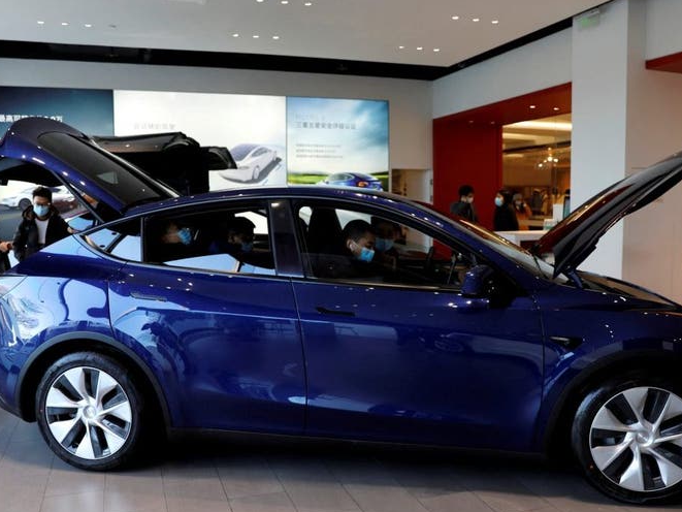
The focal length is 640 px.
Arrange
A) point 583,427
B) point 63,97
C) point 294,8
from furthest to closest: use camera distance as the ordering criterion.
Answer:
1. point 63,97
2. point 294,8
3. point 583,427

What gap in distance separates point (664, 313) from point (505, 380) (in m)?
0.77

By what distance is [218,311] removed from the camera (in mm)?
2945

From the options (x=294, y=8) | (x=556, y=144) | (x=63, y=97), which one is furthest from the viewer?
(x=556, y=144)

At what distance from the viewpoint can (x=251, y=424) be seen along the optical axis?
9.85 ft

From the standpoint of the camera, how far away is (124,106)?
1056 centimetres

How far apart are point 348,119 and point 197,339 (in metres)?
9.40

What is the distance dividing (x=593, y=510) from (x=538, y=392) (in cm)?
56

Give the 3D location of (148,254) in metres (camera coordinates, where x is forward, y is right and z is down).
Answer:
(3.16, -0.96, -0.01)

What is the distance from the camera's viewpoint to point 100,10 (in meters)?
7.82

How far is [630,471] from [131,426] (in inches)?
90.8

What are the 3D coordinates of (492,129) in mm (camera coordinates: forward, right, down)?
(13136, 3134, -2614)

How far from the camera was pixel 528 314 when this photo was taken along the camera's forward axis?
9.13ft

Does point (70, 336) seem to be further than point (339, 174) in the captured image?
No

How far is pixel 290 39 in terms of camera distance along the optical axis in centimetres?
925

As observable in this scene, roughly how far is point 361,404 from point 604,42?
6809 mm

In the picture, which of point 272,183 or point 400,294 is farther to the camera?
point 272,183

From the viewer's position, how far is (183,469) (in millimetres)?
3255

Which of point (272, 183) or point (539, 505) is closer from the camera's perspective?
point (539, 505)

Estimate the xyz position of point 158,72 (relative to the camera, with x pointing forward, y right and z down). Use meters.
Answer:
(10.76, -3.11, -3.12)

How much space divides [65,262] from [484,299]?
208 cm

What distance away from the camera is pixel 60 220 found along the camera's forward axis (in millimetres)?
5571

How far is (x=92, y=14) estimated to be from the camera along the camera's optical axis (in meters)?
8.00
